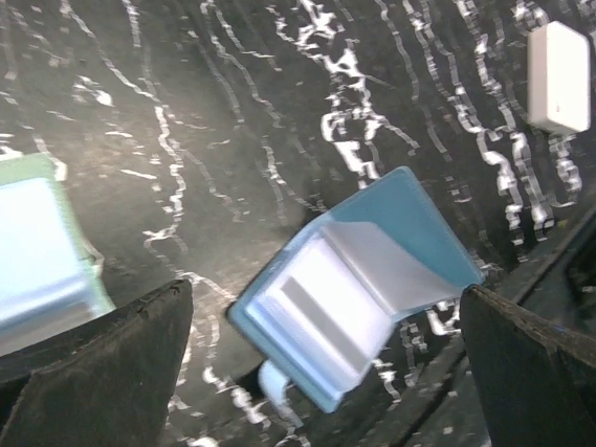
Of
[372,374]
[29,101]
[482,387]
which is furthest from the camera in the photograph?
[372,374]

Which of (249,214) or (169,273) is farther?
(249,214)

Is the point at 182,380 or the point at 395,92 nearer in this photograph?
the point at 182,380

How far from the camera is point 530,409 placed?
9.2cm

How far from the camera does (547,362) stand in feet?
0.278

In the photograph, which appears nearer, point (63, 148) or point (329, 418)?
point (63, 148)

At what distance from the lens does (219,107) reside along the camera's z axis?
29.1 cm

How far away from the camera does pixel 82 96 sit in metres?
0.254

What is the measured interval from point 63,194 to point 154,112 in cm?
6.8

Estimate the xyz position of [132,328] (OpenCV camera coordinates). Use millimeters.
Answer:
(-38, 24, 106)

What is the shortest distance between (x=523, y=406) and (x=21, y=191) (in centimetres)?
23.7

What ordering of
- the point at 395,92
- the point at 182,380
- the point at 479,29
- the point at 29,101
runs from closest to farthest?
1. the point at 29,101
2. the point at 182,380
3. the point at 395,92
4. the point at 479,29

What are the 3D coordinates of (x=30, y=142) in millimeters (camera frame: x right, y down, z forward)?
(-136, -41, 241)

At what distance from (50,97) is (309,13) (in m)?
0.181

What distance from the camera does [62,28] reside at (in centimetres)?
25.2

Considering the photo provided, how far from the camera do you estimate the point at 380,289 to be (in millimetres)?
322

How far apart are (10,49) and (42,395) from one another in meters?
0.227

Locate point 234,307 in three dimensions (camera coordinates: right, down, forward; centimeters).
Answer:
(-3.9, 5.2, 28.1)

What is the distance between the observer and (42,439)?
75 millimetres

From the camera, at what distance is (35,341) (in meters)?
0.227

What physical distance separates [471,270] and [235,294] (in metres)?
0.159

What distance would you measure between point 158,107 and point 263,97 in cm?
6.9

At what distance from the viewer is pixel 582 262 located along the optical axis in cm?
47.1
